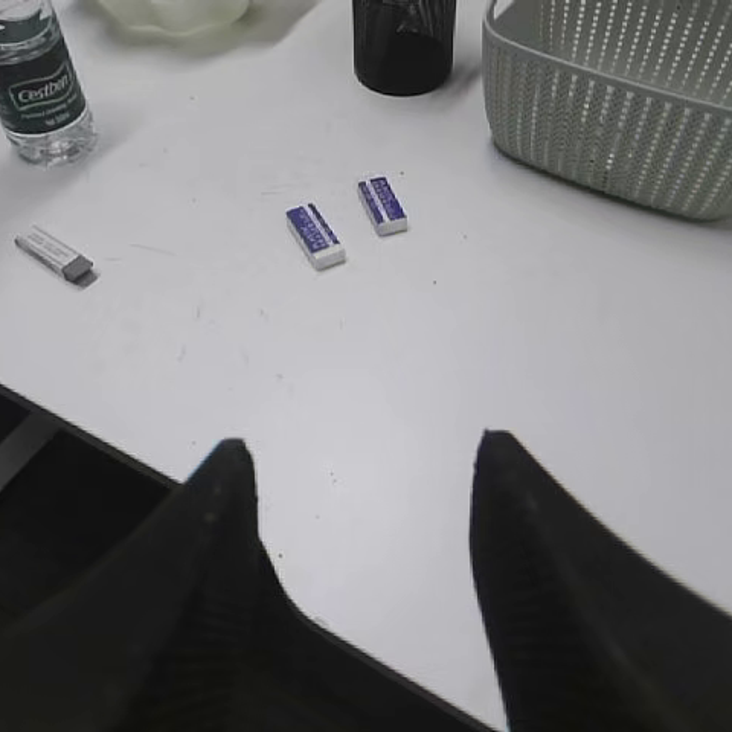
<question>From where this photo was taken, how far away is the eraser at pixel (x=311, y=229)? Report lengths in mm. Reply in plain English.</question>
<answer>It's roughly 466 mm from the lens.</answer>
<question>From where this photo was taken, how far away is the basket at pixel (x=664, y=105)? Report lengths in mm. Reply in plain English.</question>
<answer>It's roughly 421 mm from the lens.</answer>
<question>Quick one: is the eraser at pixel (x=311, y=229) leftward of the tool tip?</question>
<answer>Yep.</answer>
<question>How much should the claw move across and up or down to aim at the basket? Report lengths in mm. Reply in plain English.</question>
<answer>173 mm right and 17 mm up, roughly.</answer>
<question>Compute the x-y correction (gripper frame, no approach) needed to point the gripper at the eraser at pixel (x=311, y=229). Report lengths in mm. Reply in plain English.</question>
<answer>You'd move 27 mm left and 58 mm down.</answer>
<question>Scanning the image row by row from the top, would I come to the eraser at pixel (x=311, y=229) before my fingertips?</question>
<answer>Yep.</answer>
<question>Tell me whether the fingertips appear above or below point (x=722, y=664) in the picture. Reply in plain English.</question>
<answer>The fingertips appear above point (x=722, y=664) in the picture.</answer>
